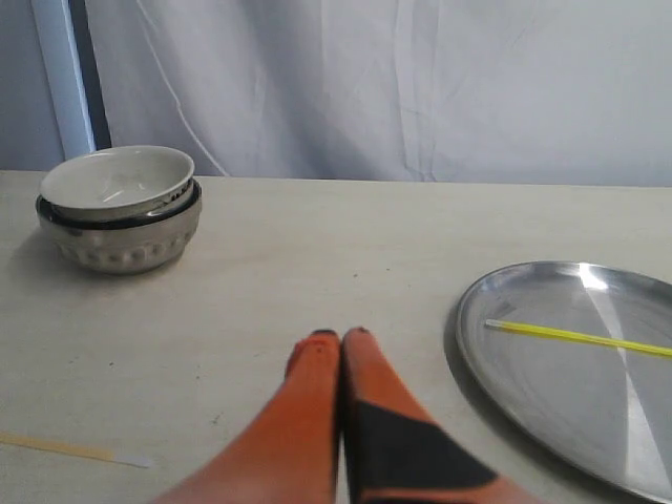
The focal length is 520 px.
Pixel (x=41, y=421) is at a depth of 13.4in.
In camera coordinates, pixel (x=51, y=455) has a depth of 12.6in.
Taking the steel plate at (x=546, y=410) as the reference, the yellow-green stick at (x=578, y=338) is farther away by 2.7in.
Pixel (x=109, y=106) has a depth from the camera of 28.4in.
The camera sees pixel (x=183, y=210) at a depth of 18.1in.
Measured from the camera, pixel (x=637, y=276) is 19.9in away.
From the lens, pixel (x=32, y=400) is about 14.0in away.
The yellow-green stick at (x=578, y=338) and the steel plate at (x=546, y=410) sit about 3.8in from each other.
